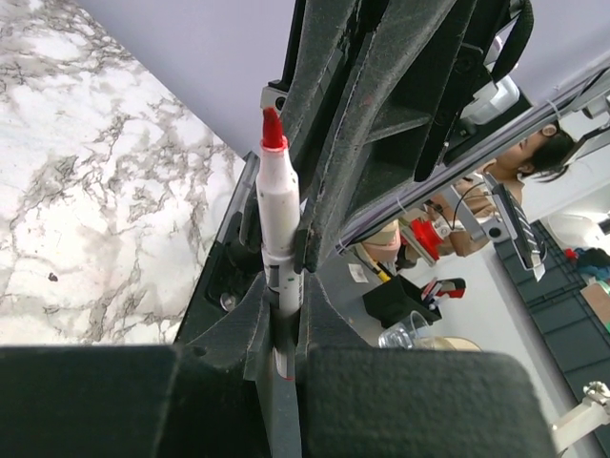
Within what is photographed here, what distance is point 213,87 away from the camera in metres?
0.715

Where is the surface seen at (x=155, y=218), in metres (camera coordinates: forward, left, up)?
(0.501, 0.205, 0.020)

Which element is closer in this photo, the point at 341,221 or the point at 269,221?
the point at 269,221

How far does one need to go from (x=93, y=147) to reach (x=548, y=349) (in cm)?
254.7

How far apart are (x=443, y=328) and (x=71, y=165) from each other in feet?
8.702

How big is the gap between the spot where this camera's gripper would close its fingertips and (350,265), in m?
0.769

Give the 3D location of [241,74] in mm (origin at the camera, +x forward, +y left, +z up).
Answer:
(702, 126, 299)

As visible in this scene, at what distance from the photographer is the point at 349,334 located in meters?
0.085

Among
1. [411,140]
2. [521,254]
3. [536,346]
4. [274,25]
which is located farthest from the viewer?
[536,346]

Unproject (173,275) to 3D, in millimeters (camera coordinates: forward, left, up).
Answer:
(476, 171, -53)

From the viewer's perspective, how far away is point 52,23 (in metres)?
0.543

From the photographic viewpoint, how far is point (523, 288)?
2.382 meters

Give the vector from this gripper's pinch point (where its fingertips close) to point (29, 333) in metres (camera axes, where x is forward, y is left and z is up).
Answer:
(0.169, 0.234, -0.067)

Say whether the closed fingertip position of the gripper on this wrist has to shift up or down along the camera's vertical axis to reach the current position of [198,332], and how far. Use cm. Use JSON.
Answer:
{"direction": "down", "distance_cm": 10.3}

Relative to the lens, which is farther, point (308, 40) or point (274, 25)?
point (274, 25)

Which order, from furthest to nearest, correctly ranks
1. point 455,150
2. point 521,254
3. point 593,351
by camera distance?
point 593,351
point 521,254
point 455,150

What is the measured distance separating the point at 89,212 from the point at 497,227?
2.450ft

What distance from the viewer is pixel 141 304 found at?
417mm

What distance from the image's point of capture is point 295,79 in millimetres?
91

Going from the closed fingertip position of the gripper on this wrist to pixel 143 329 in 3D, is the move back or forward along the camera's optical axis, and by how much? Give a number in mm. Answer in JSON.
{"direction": "forward", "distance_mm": 255}

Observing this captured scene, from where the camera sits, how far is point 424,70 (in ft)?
0.406

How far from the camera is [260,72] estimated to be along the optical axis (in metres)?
0.701

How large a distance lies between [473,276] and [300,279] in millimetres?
2954

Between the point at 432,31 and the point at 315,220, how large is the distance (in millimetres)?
60

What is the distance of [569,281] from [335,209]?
2662 mm

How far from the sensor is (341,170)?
0.084 m

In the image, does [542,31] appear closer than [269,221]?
No
